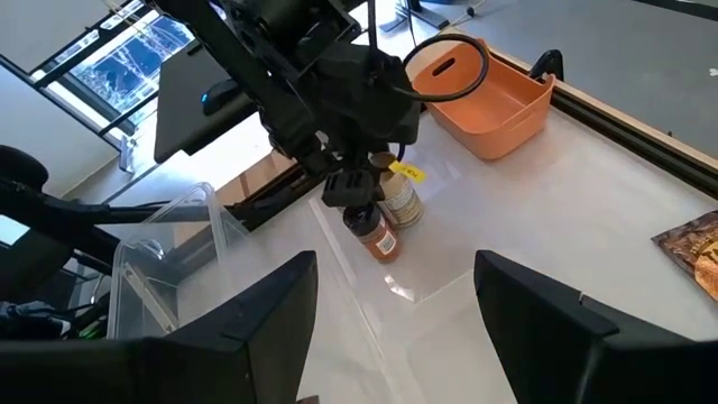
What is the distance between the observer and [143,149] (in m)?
2.95

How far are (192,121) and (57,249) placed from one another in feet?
3.88

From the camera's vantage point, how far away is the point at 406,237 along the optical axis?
0.55 m

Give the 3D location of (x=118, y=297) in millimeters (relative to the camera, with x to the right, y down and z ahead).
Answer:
(-354, 137, 515)

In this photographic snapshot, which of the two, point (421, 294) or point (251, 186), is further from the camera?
point (251, 186)

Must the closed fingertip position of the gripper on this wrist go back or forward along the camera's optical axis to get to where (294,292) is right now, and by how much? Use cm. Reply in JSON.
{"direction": "back", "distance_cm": 2.9}

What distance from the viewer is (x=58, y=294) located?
2050mm

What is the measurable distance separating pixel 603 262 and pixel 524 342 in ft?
1.36

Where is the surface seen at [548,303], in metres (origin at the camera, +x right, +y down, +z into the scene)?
(0.036, 0.020, 0.071)

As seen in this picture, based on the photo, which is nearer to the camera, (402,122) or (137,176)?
(402,122)

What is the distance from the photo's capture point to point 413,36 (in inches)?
92.03

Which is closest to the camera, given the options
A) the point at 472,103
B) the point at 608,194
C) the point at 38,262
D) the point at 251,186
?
the point at 608,194

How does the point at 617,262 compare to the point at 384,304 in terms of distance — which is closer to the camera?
the point at 617,262

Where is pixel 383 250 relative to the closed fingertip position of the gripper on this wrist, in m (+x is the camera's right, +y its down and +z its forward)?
(0.014, 0.049, 0.397)

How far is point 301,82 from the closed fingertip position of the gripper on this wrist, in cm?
27.8

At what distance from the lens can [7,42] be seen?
2358mm

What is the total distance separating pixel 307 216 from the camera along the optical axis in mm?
661

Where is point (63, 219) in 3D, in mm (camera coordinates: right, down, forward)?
(-444, 25, 528)

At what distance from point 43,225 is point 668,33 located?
220.8 cm

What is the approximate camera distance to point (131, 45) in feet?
9.02

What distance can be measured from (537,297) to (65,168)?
3.67m

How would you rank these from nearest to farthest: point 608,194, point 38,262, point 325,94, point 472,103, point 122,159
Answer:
point 325,94 → point 608,194 → point 472,103 → point 38,262 → point 122,159

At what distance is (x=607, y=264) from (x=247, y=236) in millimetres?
551

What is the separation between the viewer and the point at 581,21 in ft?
5.99

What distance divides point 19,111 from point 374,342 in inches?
129.83

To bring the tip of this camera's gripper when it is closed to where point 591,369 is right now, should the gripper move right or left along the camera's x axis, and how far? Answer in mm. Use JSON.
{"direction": "right", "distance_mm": 27}

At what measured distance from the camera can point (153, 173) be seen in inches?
105.21
